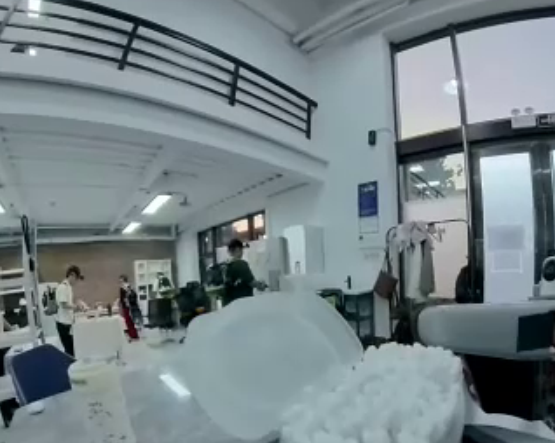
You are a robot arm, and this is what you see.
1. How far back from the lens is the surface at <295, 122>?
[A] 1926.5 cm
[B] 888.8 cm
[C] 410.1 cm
[C]
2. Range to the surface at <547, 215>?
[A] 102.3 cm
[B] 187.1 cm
[B]
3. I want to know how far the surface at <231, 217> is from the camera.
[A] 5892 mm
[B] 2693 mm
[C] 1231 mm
[A]
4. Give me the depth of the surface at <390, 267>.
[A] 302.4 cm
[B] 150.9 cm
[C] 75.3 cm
[A]
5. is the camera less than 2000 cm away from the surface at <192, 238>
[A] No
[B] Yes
[B]
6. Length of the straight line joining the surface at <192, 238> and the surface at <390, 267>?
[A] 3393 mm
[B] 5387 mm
[B]
